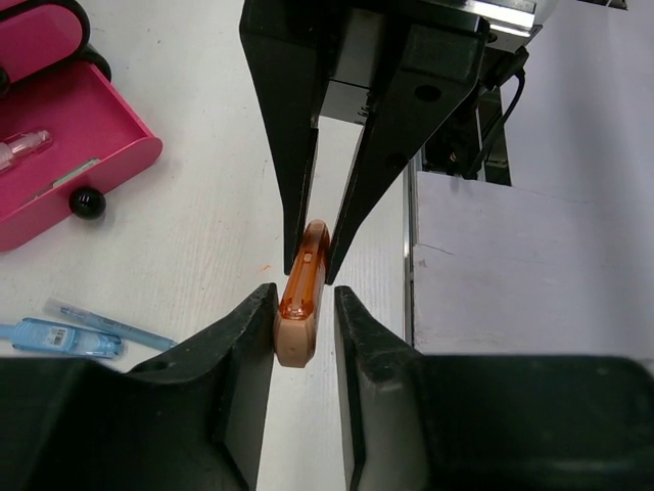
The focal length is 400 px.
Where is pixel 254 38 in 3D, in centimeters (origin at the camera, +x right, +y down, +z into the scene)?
(-1.7, -5.5, 10.4)

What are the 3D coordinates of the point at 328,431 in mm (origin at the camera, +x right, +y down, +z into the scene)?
(8, 161, 353)

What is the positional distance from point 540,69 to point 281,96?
57.4 centimetres

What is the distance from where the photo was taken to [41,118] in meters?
0.399

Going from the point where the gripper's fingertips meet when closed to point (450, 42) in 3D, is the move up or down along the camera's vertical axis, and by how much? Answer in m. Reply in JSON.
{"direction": "up", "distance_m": 0.069}

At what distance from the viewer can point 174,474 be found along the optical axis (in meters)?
0.057

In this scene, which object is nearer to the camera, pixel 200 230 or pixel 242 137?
pixel 200 230

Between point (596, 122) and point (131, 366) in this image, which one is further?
point (596, 122)

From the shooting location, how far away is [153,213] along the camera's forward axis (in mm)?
397

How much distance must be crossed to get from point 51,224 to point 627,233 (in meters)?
0.637

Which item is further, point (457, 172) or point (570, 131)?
point (570, 131)

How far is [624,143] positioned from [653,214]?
104mm

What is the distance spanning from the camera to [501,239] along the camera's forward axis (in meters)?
0.450

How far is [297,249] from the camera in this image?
178 millimetres

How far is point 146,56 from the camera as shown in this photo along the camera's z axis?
461mm

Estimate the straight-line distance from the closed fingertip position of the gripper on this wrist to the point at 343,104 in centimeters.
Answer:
8.1

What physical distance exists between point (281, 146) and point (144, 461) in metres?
0.113

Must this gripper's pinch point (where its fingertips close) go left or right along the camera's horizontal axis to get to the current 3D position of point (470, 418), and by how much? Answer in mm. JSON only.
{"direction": "right", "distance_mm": 17}

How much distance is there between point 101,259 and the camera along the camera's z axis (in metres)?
0.374

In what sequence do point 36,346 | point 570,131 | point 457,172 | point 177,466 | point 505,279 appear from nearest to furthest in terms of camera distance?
point 177,466 < point 36,346 < point 505,279 < point 457,172 < point 570,131

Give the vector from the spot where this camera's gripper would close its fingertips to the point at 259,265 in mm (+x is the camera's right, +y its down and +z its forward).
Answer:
(-54, -1, 246)

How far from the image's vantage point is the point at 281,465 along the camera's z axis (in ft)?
1.109

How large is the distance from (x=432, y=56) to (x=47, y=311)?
1.230 feet

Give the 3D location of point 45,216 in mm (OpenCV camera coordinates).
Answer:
(-247, -30, 358)

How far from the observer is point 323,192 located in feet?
1.425

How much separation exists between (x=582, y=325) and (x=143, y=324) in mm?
450

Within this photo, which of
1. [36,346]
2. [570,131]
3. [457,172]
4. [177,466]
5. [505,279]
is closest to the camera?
[177,466]
